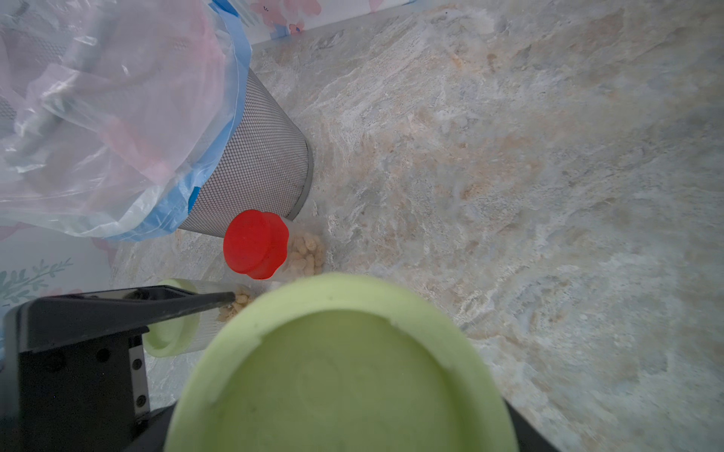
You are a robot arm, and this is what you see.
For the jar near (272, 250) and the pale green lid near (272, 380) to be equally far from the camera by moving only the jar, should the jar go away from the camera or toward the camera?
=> toward the camera
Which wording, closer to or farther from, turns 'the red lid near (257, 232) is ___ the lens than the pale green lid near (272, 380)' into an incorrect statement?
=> closer to
